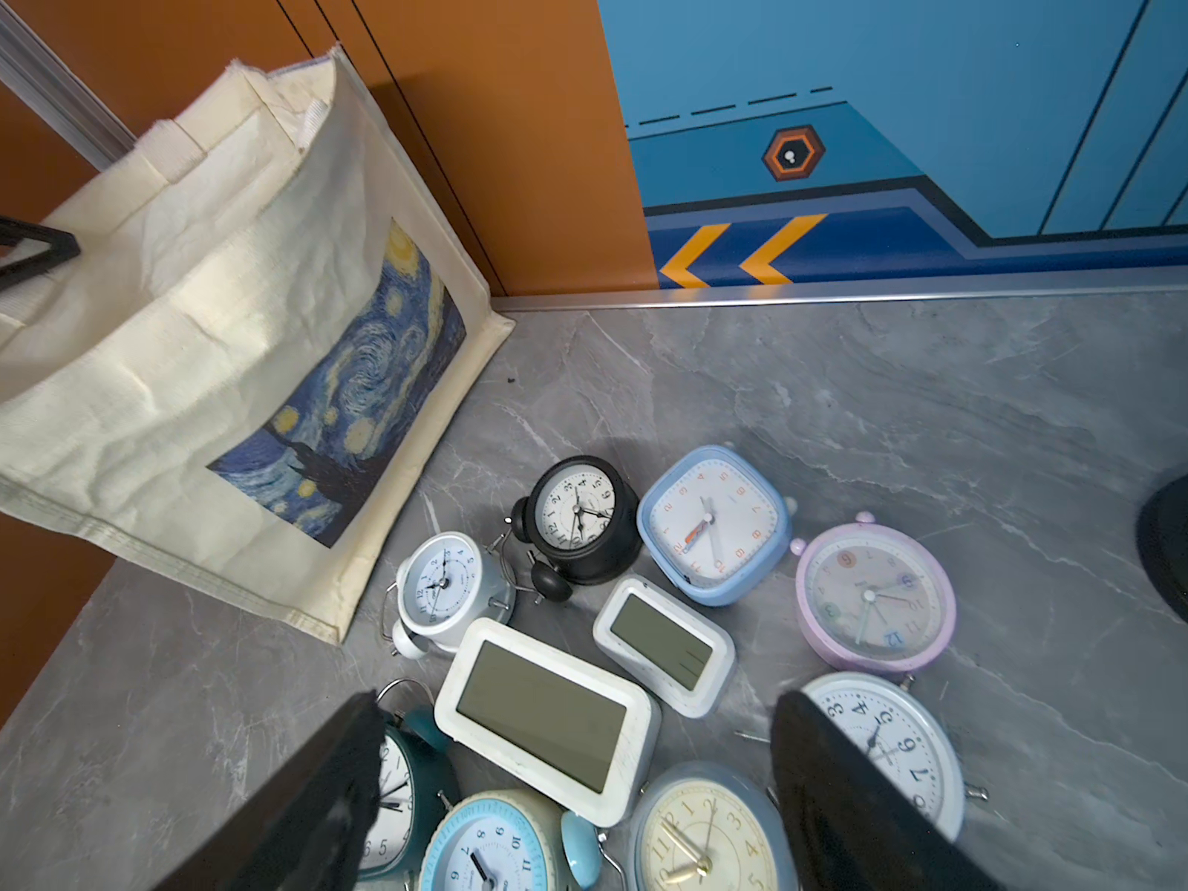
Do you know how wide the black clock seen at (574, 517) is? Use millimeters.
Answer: 85
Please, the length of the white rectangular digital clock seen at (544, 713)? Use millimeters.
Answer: 142
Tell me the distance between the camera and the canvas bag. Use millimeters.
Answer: 310
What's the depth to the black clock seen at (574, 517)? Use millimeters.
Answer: 386
